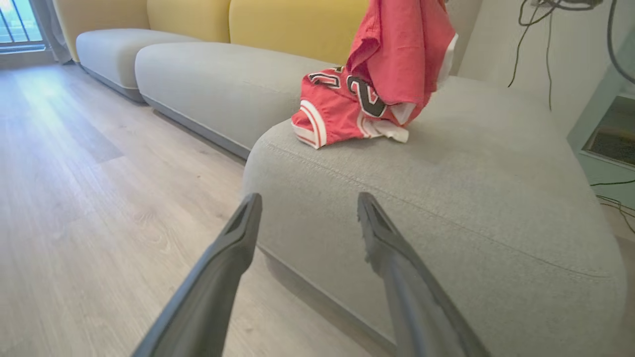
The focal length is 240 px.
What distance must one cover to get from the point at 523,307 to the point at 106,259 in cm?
80.0

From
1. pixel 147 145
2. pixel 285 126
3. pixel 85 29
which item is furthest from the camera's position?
pixel 85 29

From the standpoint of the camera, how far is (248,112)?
30.50 inches

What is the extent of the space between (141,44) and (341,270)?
5.342ft

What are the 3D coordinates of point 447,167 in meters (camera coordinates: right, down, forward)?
(0.183, -0.003, 0.331)

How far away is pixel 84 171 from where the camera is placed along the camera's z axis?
0.855m

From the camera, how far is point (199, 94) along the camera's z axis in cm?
93.5

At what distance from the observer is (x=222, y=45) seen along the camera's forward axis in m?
1.257

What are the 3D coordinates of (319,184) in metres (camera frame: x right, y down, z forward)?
(0.006, 0.021, 0.356)

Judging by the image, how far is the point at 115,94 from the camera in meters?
1.582

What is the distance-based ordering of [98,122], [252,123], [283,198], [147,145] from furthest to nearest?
[98,122]
[147,145]
[252,123]
[283,198]

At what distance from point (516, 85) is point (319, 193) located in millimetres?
1305

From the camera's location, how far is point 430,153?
1.157 ft

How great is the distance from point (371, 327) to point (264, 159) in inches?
13.02

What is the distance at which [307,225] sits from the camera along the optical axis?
383 mm

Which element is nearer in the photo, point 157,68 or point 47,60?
point 157,68

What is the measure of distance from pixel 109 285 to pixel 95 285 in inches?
1.13

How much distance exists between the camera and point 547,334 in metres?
0.243

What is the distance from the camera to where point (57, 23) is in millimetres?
2146

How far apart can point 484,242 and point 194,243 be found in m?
0.636

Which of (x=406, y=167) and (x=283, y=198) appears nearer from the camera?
(x=406, y=167)

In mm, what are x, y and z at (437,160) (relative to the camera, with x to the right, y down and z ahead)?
(175, -14, 341)

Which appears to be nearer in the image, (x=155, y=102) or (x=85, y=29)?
(x=155, y=102)
